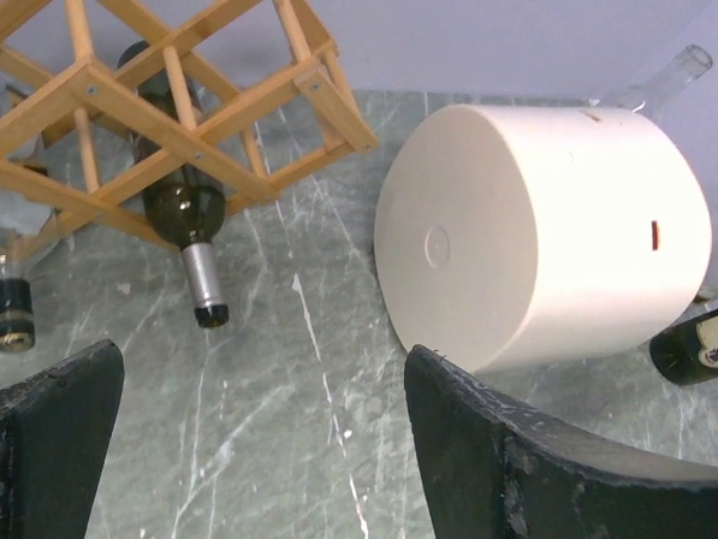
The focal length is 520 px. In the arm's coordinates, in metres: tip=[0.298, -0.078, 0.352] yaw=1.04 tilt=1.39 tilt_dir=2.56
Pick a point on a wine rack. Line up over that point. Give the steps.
Wine rack: at (84, 95)
Where the gripper would land: (168, 495)
Error right in the image ≈ -0.092 m
Error up in the image ≈ 0.202 m
Image right, in the arm's axes = (cos(yaw), sin(yaw)) = (cos(1.04), sin(1.04)) = (0.506, 0.862)
Image up, in the arm's axes = (-sin(yaw), cos(yaw)) = (-0.862, 0.506)
Move = error right · image right + error up · image up = -0.092 · (0.506, 0.862) + 0.202 · (-0.862, 0.506) = (-0.221, 0.023) m
New position = tip + move = (0.298, -0.078) + (-0.221, 0.023) = (0.077, -0.055) m
Length of the move = √((-0.221)² + 0.023²) = 0.222 m
Lined up to begin with (within 0.02 m)? 0.222 ≥ 0.02, so no
